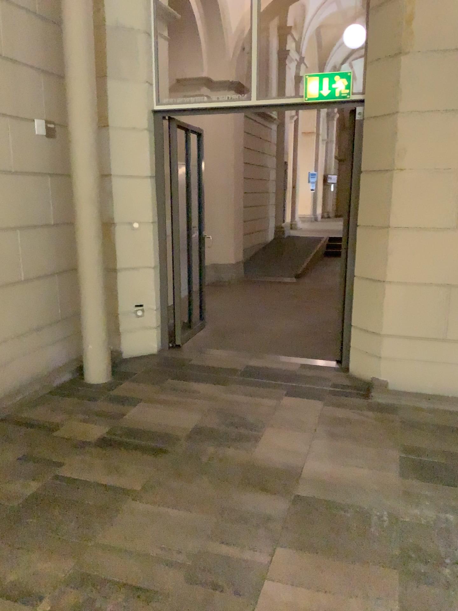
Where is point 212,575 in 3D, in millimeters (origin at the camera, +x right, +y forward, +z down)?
(-70, 2008, 1073)

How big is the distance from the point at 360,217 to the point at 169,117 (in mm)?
1911

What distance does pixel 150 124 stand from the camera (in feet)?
14.2

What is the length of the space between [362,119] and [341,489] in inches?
106

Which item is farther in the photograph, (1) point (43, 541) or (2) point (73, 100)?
(2) point (73, 100)

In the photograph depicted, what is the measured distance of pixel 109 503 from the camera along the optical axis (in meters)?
2.46

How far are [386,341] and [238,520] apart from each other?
2.04 meters

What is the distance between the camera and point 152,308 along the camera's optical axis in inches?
180

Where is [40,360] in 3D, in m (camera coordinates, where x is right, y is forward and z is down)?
(-1.51, 4.06, 0.45)

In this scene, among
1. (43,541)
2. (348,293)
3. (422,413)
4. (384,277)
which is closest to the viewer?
(43,541)

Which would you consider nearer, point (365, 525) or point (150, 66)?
point (365, 525)

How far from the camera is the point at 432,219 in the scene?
11.9ft

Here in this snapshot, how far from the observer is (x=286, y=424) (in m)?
3.32

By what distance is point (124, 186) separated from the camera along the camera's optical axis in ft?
14.3

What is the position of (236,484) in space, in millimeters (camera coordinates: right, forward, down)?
(32, 2633, 937)

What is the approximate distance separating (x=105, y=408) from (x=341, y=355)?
2.02 m

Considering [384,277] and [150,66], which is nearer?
[384,277]

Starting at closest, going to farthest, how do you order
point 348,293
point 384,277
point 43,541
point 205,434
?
1. point 43,541
2. point 205,434
3. point 384,277
4. point 348,293

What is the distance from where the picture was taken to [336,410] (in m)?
3.53

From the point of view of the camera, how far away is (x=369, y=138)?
148 inches

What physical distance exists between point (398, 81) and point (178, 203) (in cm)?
214

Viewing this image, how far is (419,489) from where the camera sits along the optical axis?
2.58 metres

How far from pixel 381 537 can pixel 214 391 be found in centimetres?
186
